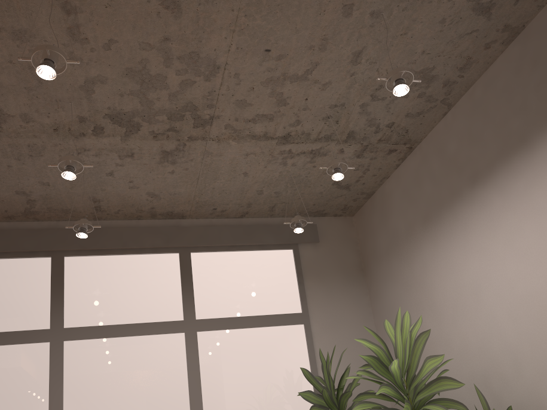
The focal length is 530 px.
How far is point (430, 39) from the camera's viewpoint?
9.67 feet

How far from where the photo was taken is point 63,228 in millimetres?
4317

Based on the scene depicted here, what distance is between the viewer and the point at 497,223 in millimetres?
3129

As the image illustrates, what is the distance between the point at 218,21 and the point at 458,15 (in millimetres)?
1227

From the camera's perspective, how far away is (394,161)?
4149 mm

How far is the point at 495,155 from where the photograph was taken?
316 centimetres

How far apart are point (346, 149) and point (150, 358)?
219 centimetres

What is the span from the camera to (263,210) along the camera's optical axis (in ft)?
15.3

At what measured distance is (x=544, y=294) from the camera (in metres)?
2.77

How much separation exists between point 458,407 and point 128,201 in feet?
9.18

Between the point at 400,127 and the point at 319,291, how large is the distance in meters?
1.66

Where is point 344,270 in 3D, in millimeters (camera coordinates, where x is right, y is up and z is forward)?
(641, -596, 4780)

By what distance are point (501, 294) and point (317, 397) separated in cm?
148

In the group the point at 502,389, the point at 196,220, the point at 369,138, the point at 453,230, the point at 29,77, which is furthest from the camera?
the point at 196,220

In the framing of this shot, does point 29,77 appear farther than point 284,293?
No

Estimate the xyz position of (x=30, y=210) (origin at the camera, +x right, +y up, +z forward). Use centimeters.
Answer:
(-190, -4, 409)

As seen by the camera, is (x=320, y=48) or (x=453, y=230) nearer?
(x=320, y=48)

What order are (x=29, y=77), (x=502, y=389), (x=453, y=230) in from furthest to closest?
(x=453, y=230), (x=502, y=389), (x=29, y=77)

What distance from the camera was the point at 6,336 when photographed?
3826 mm

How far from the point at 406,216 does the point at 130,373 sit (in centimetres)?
245

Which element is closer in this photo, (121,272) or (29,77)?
(29,77)

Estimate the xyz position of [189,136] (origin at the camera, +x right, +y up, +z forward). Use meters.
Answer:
(-0.54, 0.44, 3.47)

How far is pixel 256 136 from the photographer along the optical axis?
3575 millimetres
